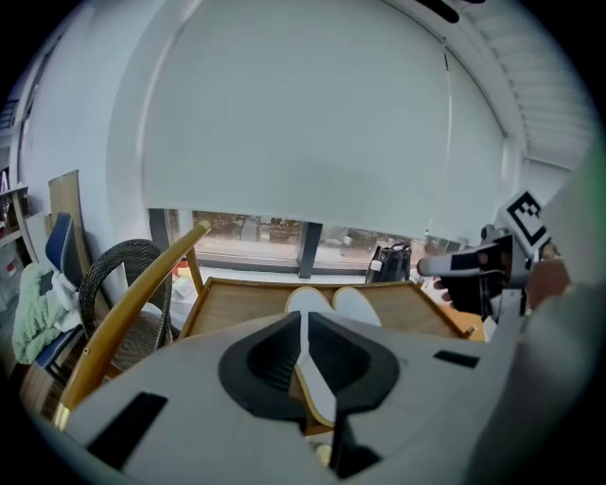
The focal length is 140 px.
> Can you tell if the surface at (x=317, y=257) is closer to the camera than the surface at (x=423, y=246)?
yes
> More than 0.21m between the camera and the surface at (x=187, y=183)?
yes
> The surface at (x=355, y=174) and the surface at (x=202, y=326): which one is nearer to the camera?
the surface at (x=202, y=326)
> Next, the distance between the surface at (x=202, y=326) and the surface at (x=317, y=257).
0.897m
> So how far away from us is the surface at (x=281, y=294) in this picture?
0.328m
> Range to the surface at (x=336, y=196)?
0.644m
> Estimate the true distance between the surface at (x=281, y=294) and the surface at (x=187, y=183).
0.620m
